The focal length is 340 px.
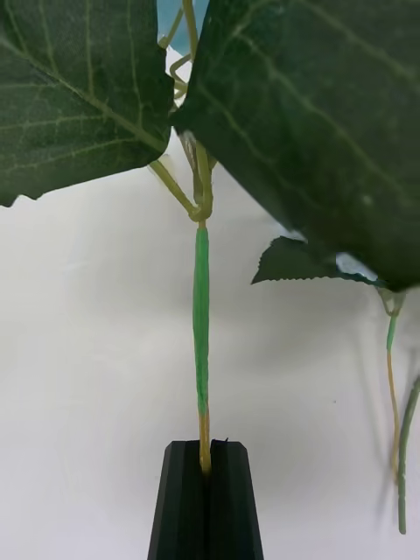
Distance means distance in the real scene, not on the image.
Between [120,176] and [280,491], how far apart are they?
288mm

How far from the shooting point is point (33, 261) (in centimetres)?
23.8

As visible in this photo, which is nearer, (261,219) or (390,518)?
(261,219)

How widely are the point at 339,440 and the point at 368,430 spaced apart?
0.094 feet

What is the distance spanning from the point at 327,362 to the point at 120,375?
166 millimetres

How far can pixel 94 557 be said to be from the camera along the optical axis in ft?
0.90

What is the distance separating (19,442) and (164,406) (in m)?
0.11

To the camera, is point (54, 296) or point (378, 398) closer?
point (54, 296)

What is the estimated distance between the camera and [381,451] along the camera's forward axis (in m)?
0.30

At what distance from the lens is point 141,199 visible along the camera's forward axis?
9.54 inches

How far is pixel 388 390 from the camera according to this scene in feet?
0.97

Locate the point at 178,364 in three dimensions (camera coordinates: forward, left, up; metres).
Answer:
(0.263, 0.022, -0.065)

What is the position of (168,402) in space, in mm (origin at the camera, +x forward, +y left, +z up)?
(266, 31, -95)

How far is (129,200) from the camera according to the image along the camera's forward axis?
0.792 feet

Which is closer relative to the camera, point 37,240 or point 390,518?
point 37,240

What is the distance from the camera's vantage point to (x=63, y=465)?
0.856 ft

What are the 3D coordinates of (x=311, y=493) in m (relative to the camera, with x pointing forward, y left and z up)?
(0.298, -0.090, -0.188)

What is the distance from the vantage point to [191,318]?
0.26 m

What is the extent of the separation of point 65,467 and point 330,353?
22.7 centimetres

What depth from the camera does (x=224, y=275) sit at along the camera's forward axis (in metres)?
0.26
